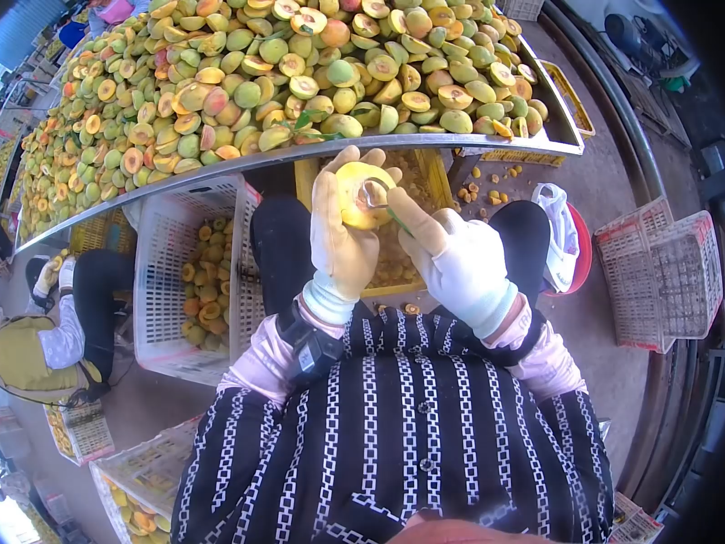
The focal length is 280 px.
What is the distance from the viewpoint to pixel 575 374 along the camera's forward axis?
24.6cm

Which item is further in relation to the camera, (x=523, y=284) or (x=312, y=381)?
(x=523, y=284)

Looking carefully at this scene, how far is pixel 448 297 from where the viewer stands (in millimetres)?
246

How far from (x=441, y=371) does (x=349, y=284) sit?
12.7 cm

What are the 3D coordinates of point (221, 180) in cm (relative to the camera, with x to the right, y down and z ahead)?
(-37.3, -24.9, 65.1)

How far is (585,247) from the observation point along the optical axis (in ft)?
1.96

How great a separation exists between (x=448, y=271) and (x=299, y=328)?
0.16m

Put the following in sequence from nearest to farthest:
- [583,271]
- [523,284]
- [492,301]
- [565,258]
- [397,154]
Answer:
[492,301]
[523,284]
[565,258]
[583,271]
[397,154]

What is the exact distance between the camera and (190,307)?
2.718 ft

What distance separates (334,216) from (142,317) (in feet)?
2.41

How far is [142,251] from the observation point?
2.049 ft

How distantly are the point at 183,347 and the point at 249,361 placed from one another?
712 millimetres

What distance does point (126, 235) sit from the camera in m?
0.81

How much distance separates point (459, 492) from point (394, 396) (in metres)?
0.11

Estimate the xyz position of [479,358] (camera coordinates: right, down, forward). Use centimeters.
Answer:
(13.2, 9.4, 27.9)

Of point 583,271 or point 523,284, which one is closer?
point 523,284

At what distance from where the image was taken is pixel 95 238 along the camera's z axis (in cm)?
86.9

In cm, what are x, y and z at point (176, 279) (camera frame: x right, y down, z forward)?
(-64.1, 2.7, 80.8)

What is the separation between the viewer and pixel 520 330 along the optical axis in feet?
0.78

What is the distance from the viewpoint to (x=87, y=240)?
796 mm

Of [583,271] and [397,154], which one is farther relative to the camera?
[397,154]

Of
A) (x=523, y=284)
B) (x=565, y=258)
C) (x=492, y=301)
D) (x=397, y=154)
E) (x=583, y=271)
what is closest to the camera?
(x=492, y=301)

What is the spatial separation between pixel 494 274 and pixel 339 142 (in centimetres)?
34.4
